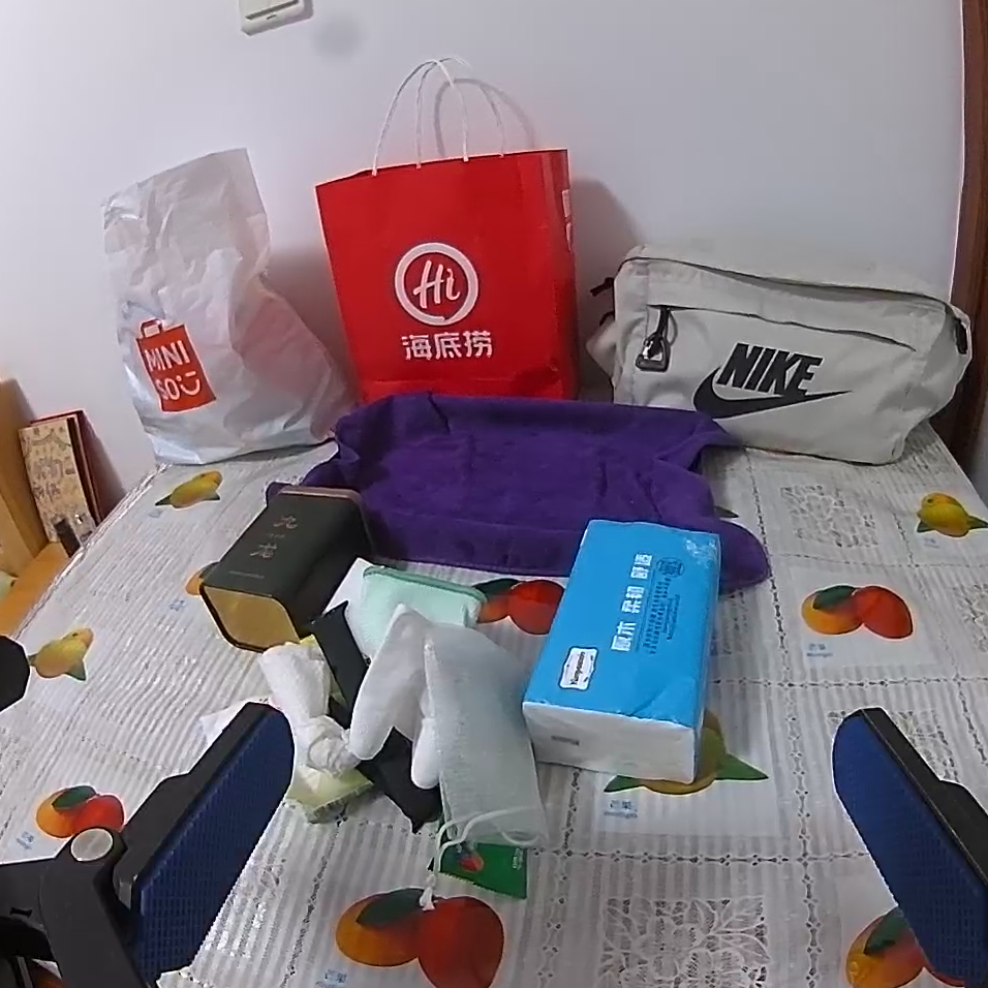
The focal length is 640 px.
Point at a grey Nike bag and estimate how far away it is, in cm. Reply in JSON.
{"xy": [811, 353], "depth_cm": 53.9}
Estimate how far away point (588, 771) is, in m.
0.335
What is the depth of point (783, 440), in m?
0.579
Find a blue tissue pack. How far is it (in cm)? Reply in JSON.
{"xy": [616, 689], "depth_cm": 30.9}
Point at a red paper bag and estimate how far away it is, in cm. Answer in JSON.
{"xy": [450, 260], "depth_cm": 55.9}
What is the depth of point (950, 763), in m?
0.307
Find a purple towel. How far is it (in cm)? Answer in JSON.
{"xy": [485, 484], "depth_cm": 56.6}
